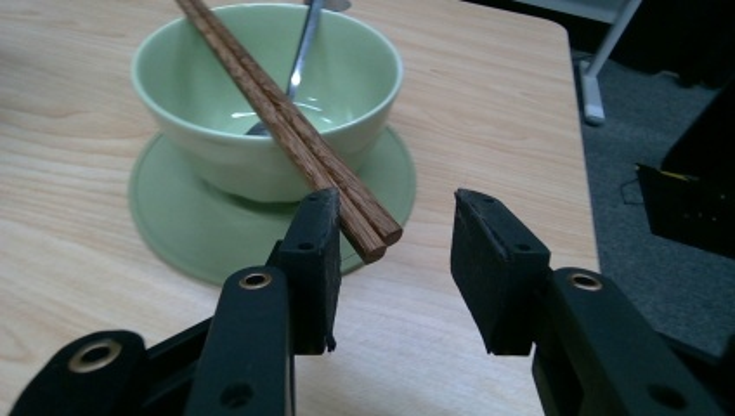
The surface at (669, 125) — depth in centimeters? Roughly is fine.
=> about 148 cm
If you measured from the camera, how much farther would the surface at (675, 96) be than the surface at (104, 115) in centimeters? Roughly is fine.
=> about 139 cm
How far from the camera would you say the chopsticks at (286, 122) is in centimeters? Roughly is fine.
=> about 14 cm
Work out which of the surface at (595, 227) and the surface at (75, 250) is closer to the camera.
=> the surface at (75, 250)
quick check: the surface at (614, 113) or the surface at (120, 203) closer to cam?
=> the surface at (120, 203)
